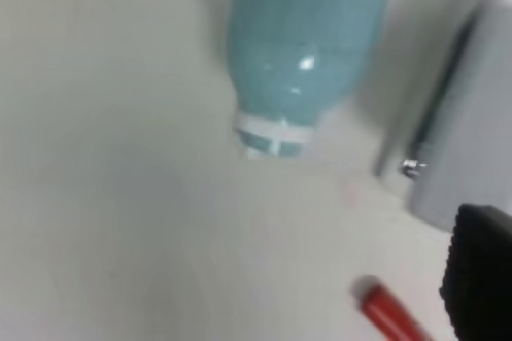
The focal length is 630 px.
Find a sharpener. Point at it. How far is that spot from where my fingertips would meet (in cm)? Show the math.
Where the fingertips would meet: pixel (197, 250), depth ≈ 12.0 cm
Sharpener: pixel (303, 37), depth ≈ 22.0 cm
Ahead = object depth - fingertip depth = 22.0 - 12.0 = 10.0 cm
Right of the fingertips ≈ 3.9 cm
Down from the fingertips ≈ -5.0 cm
Total distance = sqrt(ahead^2 + right^2 + down^2) = sqrt(10.0^2 + 3.9^2 + (-5.0)^2) = 11.8 cm
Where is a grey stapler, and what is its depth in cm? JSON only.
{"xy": [472, 134], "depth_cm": 22.8}
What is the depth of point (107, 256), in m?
0.348
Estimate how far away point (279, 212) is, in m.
0.320
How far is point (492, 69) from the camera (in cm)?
22.7
